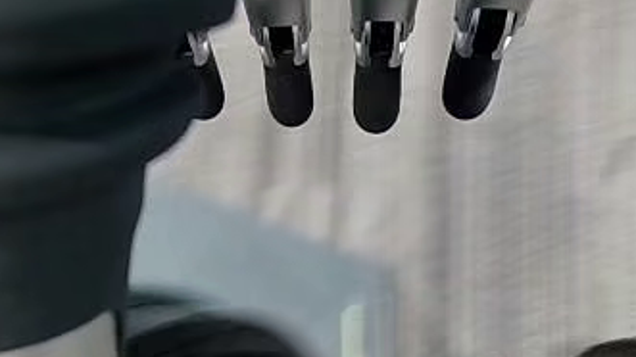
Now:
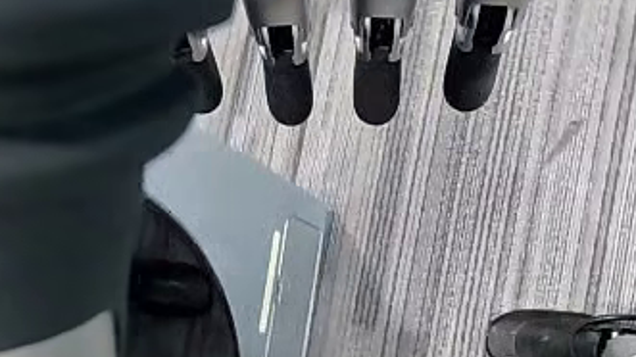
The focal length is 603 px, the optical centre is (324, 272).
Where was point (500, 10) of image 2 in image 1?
on the gripper
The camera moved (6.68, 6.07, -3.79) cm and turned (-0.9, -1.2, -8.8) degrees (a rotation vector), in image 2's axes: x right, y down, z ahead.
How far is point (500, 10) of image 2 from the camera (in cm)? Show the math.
Match in image 1: it moves with the camera, so can't triangulate
Estimated depth ≈ 14.1 cm
